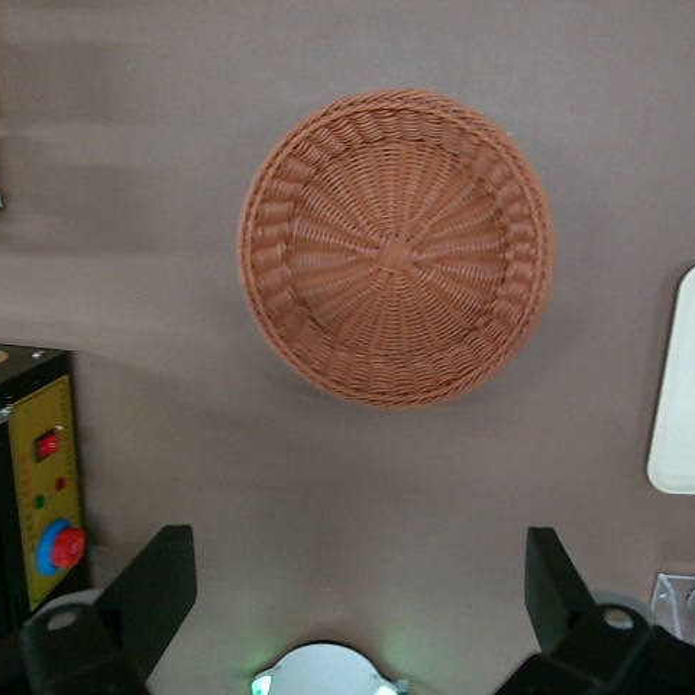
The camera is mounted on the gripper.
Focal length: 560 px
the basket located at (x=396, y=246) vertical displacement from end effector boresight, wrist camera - up 3.6 inches
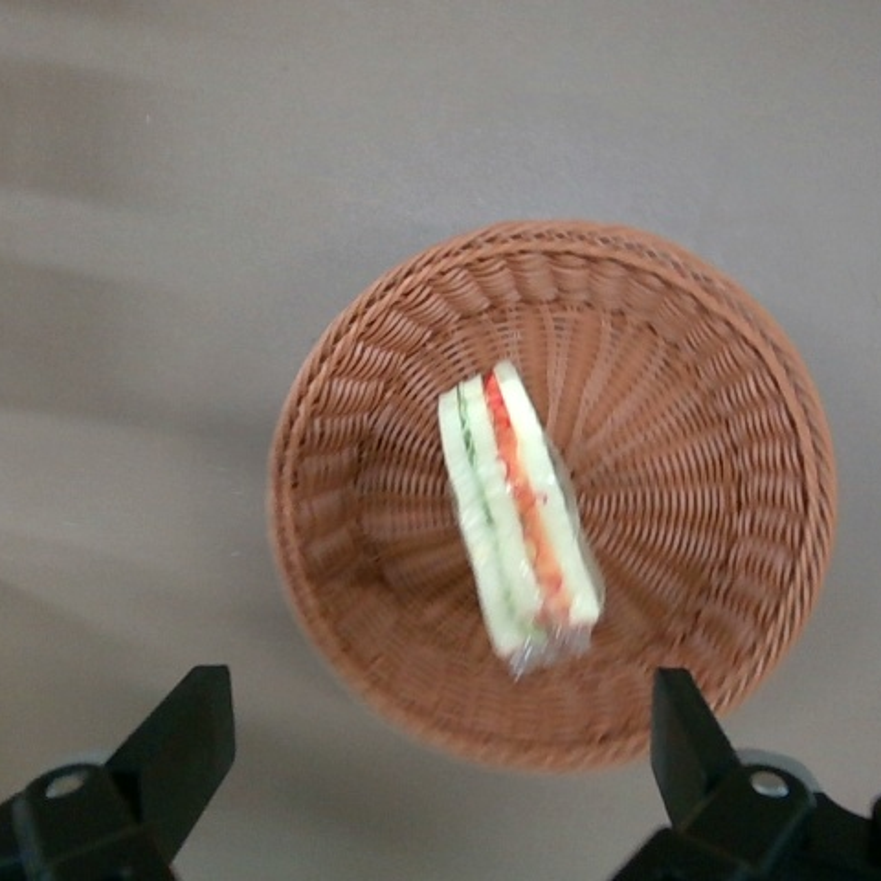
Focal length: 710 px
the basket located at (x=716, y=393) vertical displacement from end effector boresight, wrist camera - up 1.7 inches
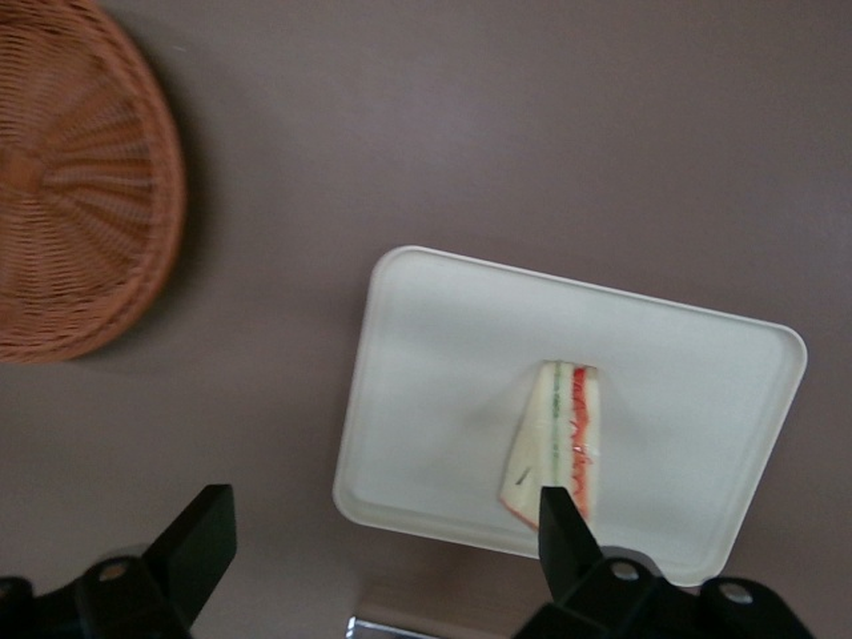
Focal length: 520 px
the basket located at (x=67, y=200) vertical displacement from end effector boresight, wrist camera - up 4.4 inches
